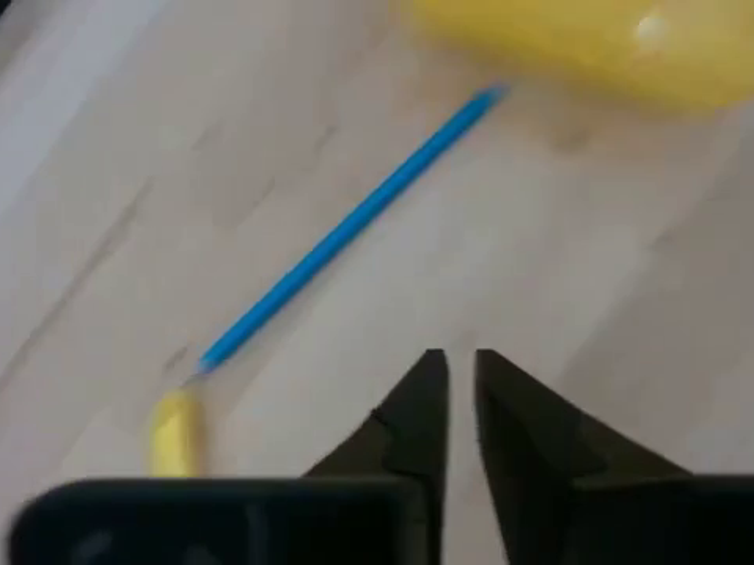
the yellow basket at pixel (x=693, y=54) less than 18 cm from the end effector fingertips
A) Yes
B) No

A

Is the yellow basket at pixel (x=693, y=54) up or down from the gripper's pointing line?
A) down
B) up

B

